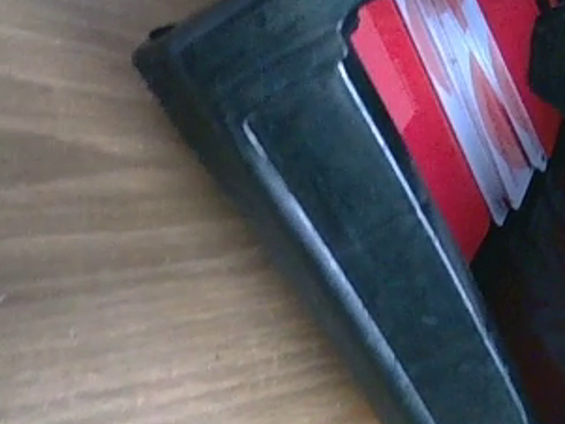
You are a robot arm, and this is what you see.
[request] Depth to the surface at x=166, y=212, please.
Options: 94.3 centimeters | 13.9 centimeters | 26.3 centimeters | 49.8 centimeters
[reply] 13.9 centimeters
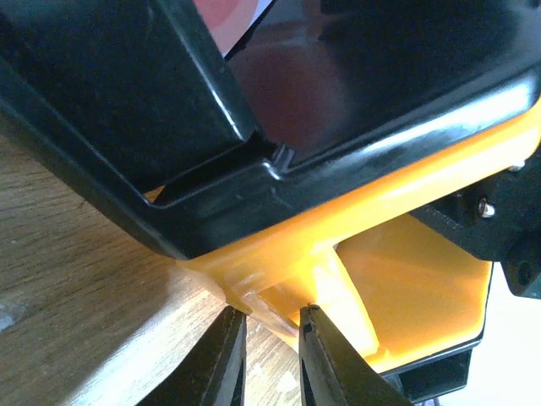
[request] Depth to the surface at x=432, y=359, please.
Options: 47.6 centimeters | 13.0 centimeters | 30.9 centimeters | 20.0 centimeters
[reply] 13.0 centimeters
